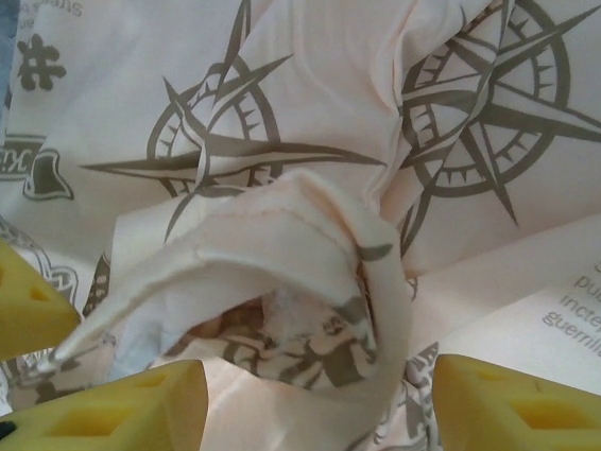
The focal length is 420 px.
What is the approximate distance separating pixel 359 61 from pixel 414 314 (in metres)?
0.088

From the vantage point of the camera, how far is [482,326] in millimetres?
142

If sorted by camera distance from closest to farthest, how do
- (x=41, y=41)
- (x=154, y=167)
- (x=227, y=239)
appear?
(x=227, y=239), (x=154, y=167), (x=41, y=41)

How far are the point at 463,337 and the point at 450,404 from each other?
6.8cm

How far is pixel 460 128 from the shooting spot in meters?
0.124

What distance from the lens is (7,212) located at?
0.180m

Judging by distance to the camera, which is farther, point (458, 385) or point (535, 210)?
point (535, 210)

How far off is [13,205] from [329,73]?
145mm

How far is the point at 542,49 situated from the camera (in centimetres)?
12.3

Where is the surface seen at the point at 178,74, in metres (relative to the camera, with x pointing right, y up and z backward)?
(-0.042, 0.052, -0.144)

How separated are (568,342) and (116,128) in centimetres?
17.2

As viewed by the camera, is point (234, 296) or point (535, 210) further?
point (535, 210)

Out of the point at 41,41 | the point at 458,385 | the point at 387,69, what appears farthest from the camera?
the point at 41,41

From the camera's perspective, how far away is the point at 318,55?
0.127 m

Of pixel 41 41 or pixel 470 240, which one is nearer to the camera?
pixel 470 240

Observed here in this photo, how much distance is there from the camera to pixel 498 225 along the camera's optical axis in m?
0.135

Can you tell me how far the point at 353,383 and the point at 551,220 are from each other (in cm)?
8.3

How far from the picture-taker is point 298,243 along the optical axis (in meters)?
0.096

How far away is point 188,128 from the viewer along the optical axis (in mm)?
137

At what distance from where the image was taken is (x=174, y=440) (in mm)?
77

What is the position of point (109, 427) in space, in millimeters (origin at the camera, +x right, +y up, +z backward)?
(-33, -35, -74)

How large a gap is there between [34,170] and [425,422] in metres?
0.180

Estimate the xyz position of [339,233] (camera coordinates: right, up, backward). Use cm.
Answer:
(0.9, -0.2, -9.9)
